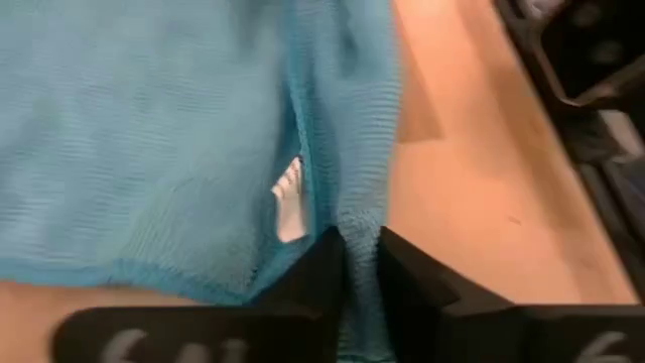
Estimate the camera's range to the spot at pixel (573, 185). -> It's about 13.4cm away.
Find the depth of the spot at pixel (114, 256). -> Roughly 9.7cm from the viewpoint.
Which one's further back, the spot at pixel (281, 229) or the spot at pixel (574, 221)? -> The spot at pixel (574, 221) is further away.
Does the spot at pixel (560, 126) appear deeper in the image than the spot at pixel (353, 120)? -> Yes.
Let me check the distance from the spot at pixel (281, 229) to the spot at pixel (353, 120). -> approx 4.3cm
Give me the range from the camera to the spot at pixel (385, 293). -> Somewhere near 8.9cm.
